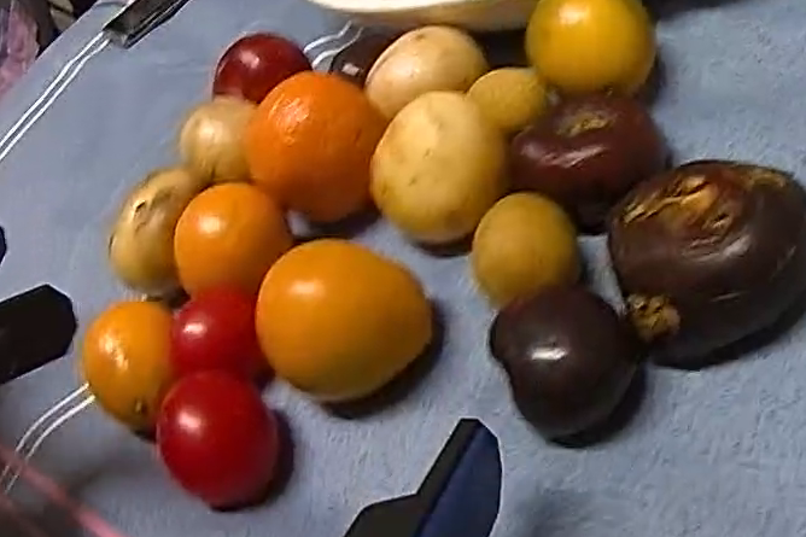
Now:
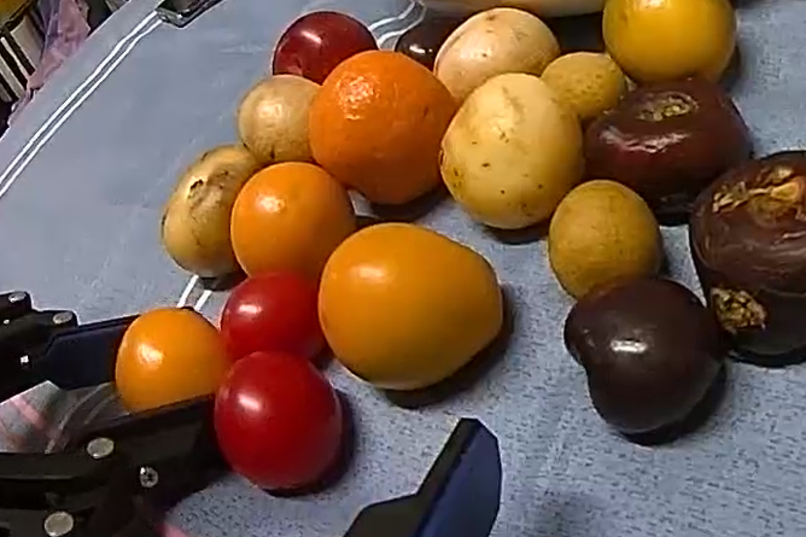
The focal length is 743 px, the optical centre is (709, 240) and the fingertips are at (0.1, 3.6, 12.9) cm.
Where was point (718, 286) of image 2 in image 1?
[634, 293]
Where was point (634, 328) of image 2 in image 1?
[553, 336]
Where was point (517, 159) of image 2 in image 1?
[442, 175]
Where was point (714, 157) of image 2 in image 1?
[632, 168]
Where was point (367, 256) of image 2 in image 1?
[302, 273]
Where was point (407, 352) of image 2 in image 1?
[341, 366]
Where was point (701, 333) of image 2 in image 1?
[618, 339]
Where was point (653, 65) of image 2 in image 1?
[574, 80]
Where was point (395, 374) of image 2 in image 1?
[330, 387]
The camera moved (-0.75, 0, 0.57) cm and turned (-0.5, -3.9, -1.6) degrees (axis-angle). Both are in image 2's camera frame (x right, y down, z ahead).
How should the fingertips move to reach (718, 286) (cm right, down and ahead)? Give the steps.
Same point in image 1: (634, 293)
Lens distortion: small
Corrected for the turn = (634, 293) rotated by (0.5, 3.9, 1.6) degrees = (683, 285)
Shift in x = 683 - 718 = -35 px
Pixels from centre = 683 - 709 = -26 px
Depth = (focal length · move right - pixels from centre · move ahead) / shift = (743 · (-0.75) - (-26) · 0.57) / (-35) = (-557.25 - (-14.82)) / (-35) = -542.43 / (-35) = 15.5 cm
Right of the camera = (x - centre x) · depth / focal length = (718 - 709) · 15.5 / 743 = 0.2 cm
Down from the camera = (y - centre y) · depth / focal length = (286 - 240) · 15.5 / 743 = 1.0 cm
Offset = (right, down, depth) - fingertips = (0.2, 1.0, 15.5) - (0.1, 3.6, 12.9) = (0.1, -2.6, 2.6) cm
Between the fingers? no
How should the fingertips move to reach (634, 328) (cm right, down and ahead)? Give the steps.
Same point in image 1: (553, 336)
Lens distortion: too large to triangulate
Depth ≈ 13.7 cm
Right of the camera = (x - centre x) · depth / focal length = (634 - 709) · 13.7 / 743 = -1.4 cm
Down from the camera = (y - centre y) · depth / focal length = (328 - 240) · 13.7 / 743 = 1.6 cm
Offset = (right, down, depth) - fingertips = (-1.4, 1.6, 13.7) - (0.1, 3.6, 12.9) = (-1.5, -2.0, 0.8) cm
Between the fingers? maybe
